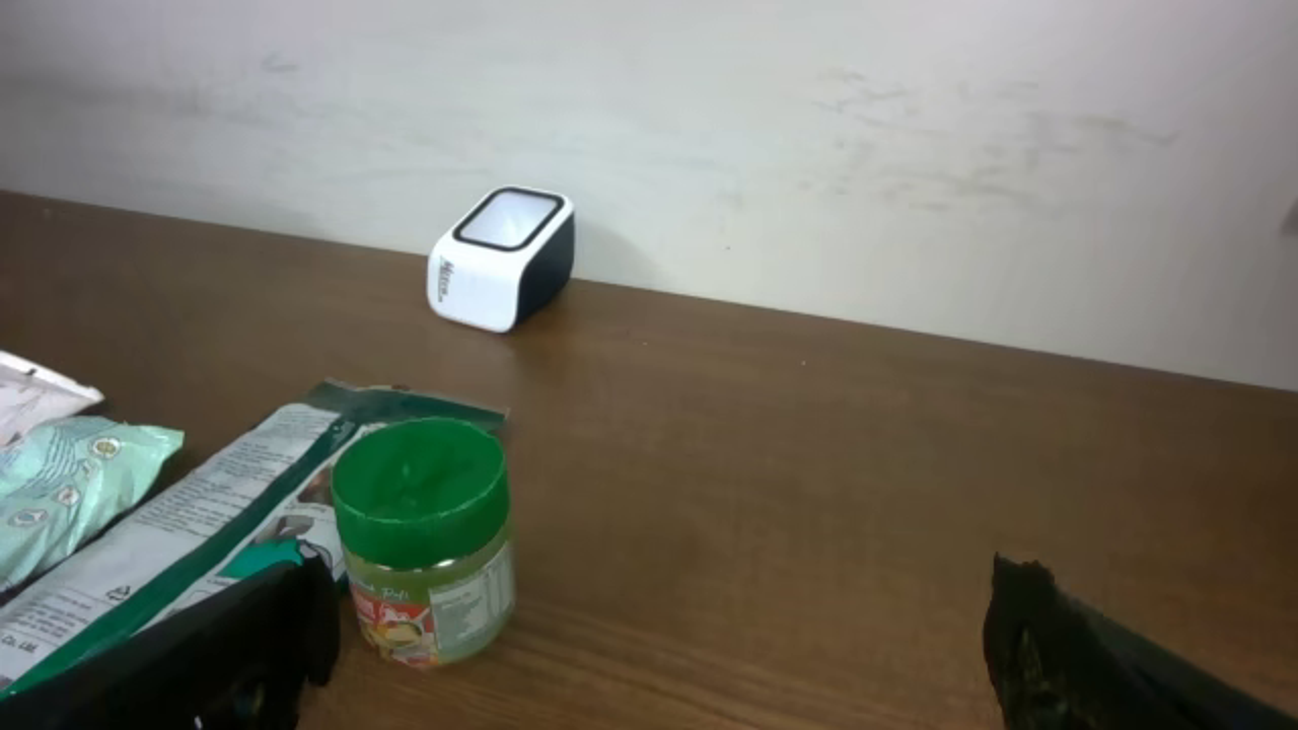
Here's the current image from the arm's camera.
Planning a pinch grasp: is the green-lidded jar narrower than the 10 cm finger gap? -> Yes
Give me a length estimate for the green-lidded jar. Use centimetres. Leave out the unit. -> 9.8
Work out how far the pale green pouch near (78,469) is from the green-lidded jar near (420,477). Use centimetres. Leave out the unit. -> 18.9
